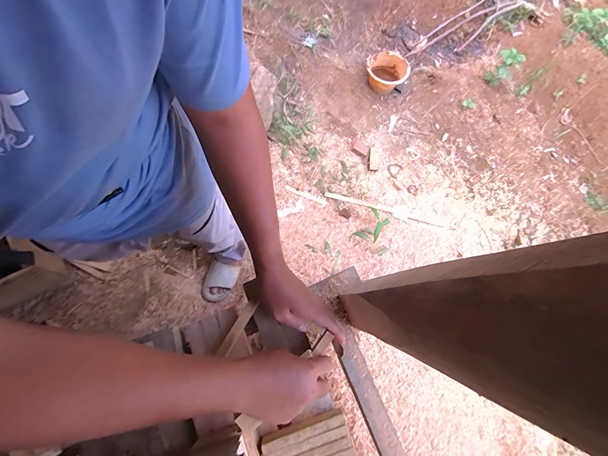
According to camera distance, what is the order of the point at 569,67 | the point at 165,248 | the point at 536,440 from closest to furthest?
1. the point at 165,248
2. the point at 536,440
3. the point at 569,67

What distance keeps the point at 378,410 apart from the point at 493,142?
6.113 ft

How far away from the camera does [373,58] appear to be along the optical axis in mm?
1892

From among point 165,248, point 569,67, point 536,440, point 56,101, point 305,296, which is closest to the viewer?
point 56,101

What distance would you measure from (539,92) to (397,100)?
1040mm

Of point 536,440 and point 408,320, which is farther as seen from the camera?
point 536,440

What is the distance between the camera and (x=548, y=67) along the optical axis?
6.489 feet

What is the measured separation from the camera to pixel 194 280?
125.2 centimetres

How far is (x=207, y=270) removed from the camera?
1283 millimetres

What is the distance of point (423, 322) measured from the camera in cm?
21.4

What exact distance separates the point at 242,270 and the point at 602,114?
2.394 m

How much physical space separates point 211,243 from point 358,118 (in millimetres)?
1464

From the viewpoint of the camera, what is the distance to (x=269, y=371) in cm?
37.5

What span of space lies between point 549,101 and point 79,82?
2705mm

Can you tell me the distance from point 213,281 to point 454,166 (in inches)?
61.51

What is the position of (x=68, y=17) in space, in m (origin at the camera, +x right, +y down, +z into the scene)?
(-0.148, -0.132, 0.182)

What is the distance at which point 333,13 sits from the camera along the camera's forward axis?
1843 mm

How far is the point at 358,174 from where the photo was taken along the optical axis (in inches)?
67.66

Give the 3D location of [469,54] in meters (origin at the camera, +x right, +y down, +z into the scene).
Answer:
(1.161, -1.220, 2.044)

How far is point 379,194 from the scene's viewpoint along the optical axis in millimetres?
1734

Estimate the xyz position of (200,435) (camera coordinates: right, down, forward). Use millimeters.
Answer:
(-159, 318, 445)

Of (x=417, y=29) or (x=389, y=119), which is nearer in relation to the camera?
(x=389, y=119)

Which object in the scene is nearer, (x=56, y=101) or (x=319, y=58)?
(x=56, y=101)
